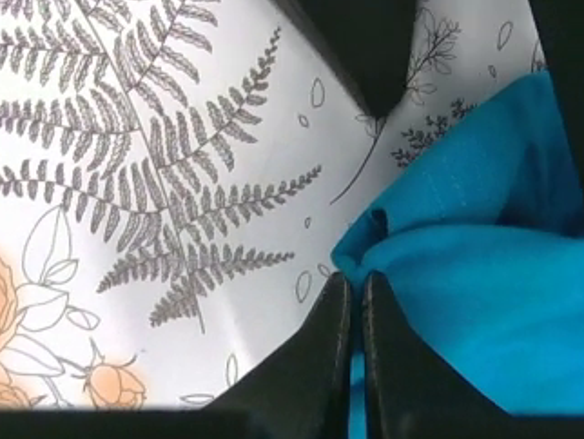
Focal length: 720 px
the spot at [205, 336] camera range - 22.9cm.
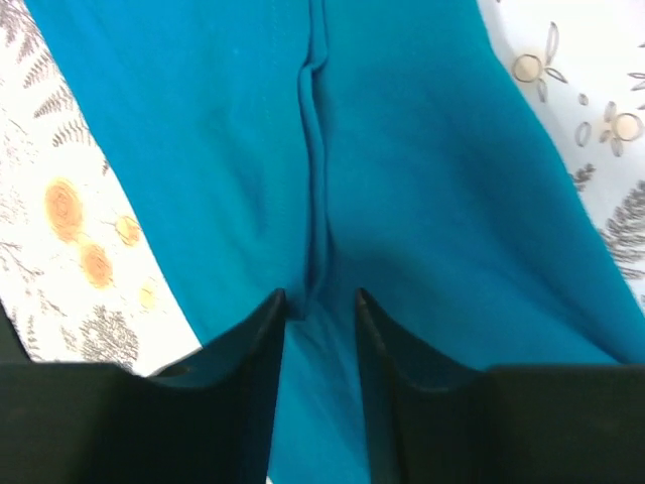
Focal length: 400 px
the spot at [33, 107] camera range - 23.3cm.
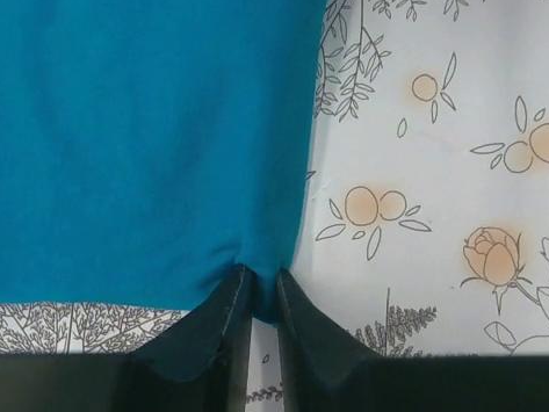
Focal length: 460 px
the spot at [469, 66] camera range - 14.6cm.
